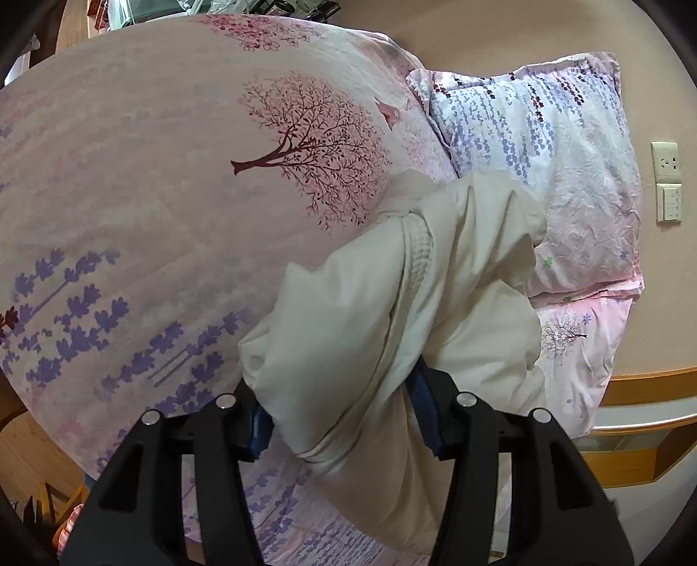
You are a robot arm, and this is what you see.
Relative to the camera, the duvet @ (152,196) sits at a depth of 0.097 metres.
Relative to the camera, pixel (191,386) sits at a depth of 0.107 metres.
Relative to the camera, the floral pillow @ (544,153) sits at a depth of 0.277 metres.
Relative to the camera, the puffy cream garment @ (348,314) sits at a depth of 0.087 metres.
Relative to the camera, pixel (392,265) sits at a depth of 0.095 metres.
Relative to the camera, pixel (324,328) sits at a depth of 0.085 metres.
